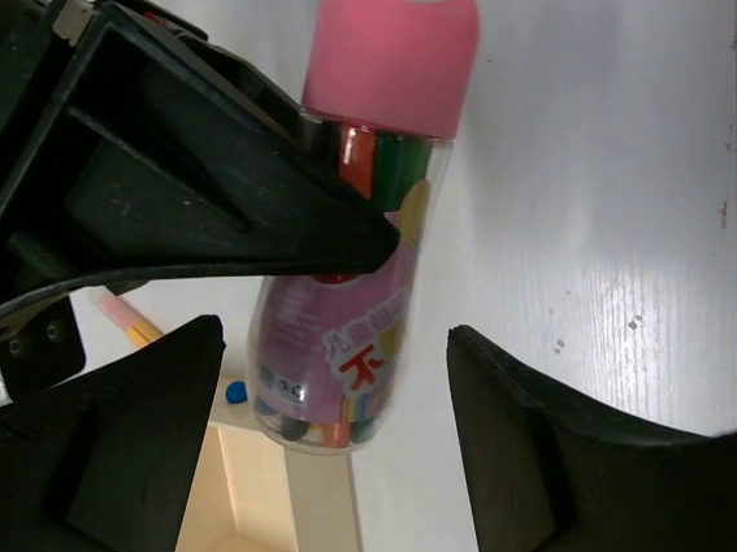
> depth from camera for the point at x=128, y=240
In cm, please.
12.7 cm.
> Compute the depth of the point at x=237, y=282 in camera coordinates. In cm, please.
41.7 cm.
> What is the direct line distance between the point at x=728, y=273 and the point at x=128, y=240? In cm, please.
26.0 cm.
